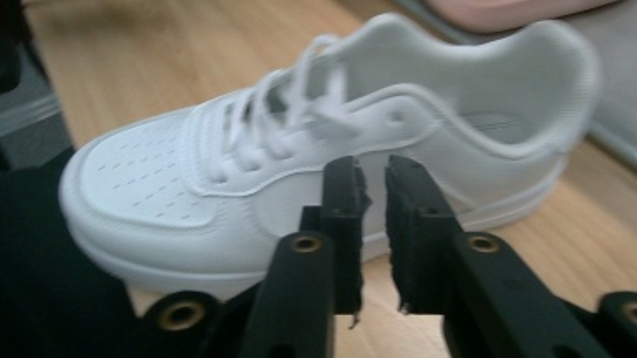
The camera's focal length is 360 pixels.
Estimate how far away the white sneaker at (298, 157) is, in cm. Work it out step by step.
Actual span ≈ 25.3 cm
Endpoints: (67, 219), (599, 78)
Span in pixels = √((599 − 67)² + (219 − 78)²) = 550 px
Distance = focal length × actual span ÷ span in pixels = 360 × 25.3 ÷ 550 = 16.6 cm
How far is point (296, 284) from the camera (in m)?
0.061
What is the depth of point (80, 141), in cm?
26.0
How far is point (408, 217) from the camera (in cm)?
8.1
